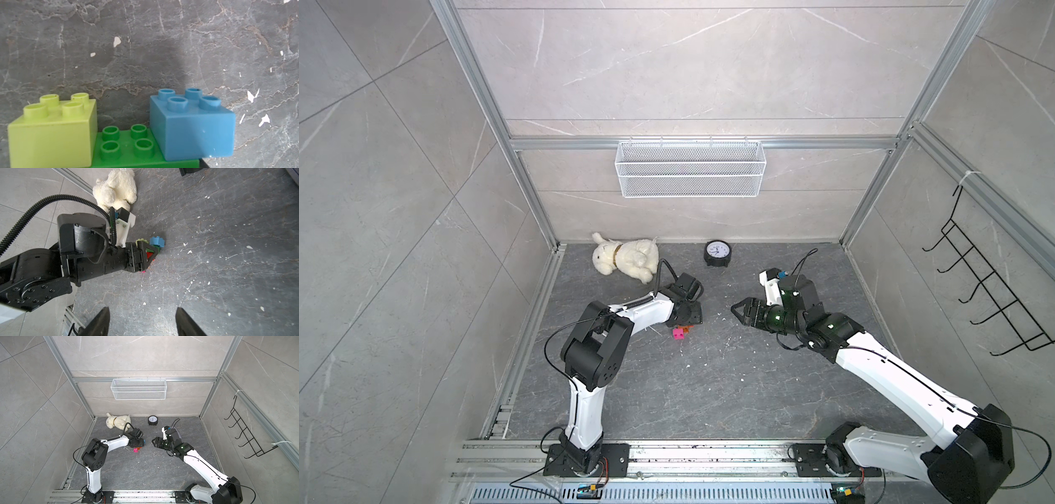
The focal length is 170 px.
the yellow-green brick located at (50, 143) side relative to gripper (left/right): Left.
the blue brick located at (194, 130) lateral side vs the fingertips: Right.
wrist image vertical delta from the gripper axis to the blue brick located at (194, 130): 1.3 in up.
